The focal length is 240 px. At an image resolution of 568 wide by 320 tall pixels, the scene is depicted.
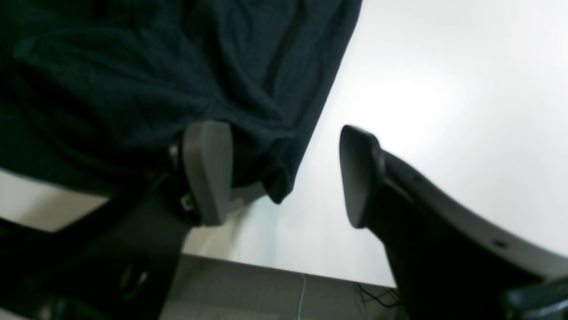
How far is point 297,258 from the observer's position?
0.166 meters

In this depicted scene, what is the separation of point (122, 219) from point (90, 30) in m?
0.131

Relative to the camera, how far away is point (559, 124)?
20.1cm

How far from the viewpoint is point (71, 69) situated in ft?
0.430

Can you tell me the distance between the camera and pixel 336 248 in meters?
0.170

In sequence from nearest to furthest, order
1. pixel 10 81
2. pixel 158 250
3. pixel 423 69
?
pixel 158 250
pixel 10 81
pixel 423 69

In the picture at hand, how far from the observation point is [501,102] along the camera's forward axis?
18.8 centimetres

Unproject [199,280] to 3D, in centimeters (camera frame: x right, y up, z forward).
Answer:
(-31.3, -44.4, 89.7)

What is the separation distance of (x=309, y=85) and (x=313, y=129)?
29 millimetres

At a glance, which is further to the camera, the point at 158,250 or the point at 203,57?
the point at 203,57

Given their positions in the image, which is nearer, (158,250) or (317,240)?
(158,250)

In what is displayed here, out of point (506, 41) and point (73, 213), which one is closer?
point (73, 213)

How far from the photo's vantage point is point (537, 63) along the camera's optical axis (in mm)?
194

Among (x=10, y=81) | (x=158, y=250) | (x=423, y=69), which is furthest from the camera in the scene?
(x=423, y=69)

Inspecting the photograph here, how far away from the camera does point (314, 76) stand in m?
0.162

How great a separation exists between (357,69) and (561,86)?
0.186m

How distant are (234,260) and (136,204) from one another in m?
0.107

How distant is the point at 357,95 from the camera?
0.167 m

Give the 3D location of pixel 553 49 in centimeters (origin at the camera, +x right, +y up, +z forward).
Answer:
(22.4, 9.2, 19.7)

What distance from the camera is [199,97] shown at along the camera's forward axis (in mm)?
136

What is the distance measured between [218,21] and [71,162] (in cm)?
11.7

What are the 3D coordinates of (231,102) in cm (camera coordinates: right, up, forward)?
(-3.2, 3.5, 14.5)

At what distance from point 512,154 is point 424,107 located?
0.089 meters
